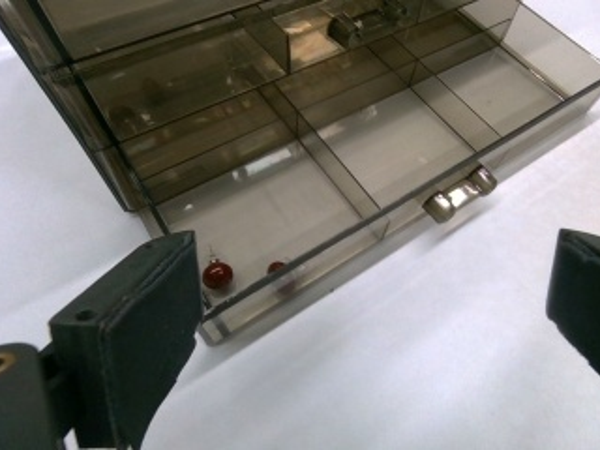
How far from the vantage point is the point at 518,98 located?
217 mm

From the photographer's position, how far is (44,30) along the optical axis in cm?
11.0

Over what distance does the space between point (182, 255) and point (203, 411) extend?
0.081 meters

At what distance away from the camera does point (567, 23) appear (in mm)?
256

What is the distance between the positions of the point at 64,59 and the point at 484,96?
196mm

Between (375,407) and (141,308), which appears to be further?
(375,407)

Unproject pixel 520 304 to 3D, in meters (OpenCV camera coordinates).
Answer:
(0.089, 0.032, 0.158)

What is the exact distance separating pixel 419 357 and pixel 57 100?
0.145m

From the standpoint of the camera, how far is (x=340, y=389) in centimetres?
14.3

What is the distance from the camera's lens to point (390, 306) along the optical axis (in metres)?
0.158

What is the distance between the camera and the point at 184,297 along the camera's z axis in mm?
82

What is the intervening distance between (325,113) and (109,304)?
154mm

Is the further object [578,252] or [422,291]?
[422,291]

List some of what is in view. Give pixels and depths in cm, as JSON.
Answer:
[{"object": "small metal knob", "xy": [458, 192], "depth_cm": 16.4}, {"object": "red bead", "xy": [218, 274], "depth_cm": 15.1}]

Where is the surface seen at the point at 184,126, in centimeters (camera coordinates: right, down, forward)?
(-4.4, -3.7, 15.9)

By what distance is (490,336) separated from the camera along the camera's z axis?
5.95 inches

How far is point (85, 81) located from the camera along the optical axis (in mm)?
126
